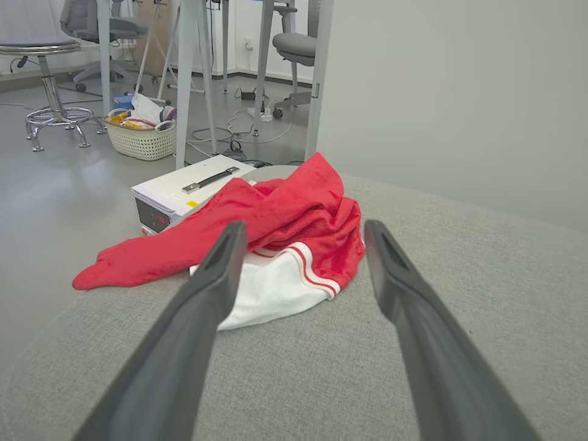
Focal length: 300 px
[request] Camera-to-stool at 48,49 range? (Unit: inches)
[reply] ~44.9 inches
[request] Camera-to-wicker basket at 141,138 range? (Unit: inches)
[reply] ~48.0 inches
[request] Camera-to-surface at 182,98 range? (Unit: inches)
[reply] ~40.4 inches
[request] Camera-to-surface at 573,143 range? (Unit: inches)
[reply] ~21.2 inches
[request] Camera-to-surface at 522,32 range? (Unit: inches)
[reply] ~19.3 inches
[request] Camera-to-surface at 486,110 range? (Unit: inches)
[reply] ~22.7 inches
